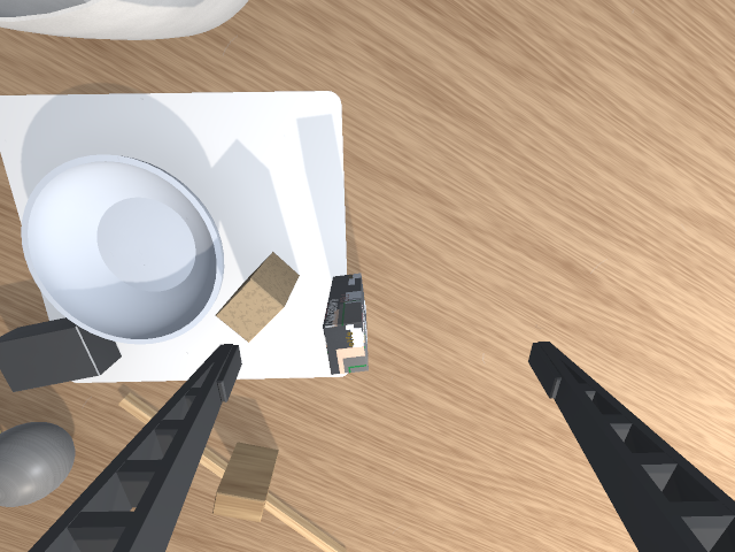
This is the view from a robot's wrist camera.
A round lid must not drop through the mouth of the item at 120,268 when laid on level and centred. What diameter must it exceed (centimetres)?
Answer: 13
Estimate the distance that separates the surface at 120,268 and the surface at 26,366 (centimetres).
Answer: 11
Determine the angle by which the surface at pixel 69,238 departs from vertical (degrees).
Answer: 52
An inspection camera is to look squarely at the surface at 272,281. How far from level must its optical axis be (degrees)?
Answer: 0
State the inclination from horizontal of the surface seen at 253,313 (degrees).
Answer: 0
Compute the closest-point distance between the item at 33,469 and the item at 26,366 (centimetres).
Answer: 4
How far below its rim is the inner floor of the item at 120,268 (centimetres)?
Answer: 3
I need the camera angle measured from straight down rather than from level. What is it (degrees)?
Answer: 18
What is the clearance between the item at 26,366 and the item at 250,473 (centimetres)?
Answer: 13
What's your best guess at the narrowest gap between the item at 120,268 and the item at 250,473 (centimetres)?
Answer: 13
